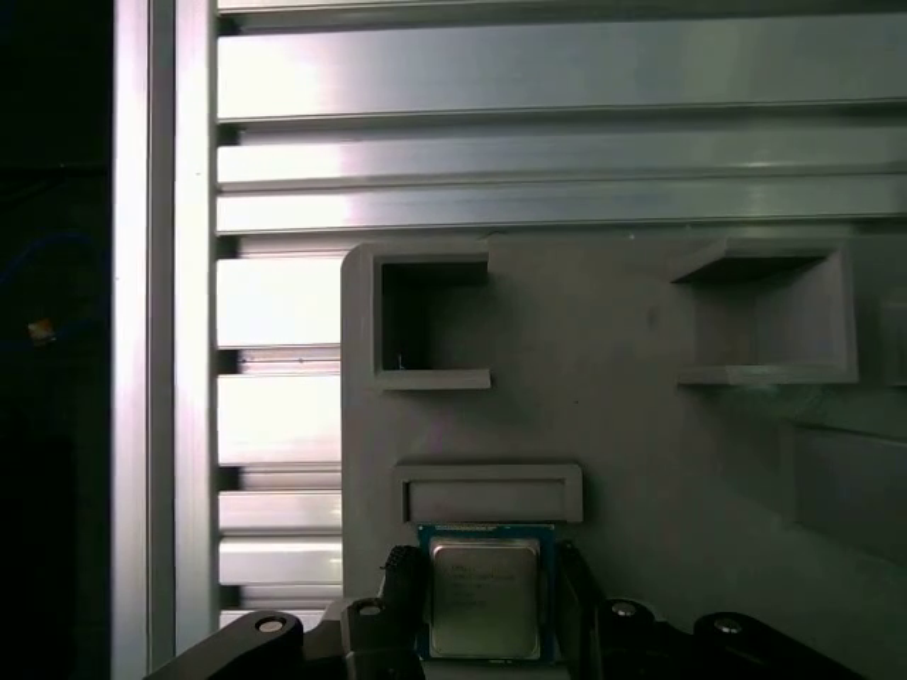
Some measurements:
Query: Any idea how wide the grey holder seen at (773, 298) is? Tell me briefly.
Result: About 1.8 inches, judging by the image.
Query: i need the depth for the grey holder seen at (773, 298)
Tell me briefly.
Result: 6.6 inches from the camera.
